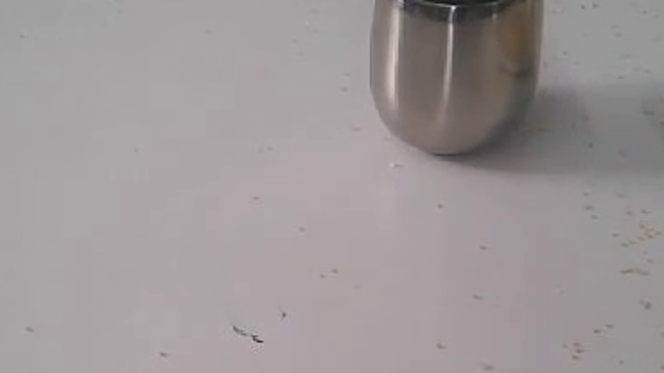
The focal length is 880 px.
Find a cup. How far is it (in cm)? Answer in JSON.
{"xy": [458, 17], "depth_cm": 34.6}
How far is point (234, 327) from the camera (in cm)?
33.1
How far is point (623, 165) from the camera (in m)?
0.39
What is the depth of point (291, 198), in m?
0.39
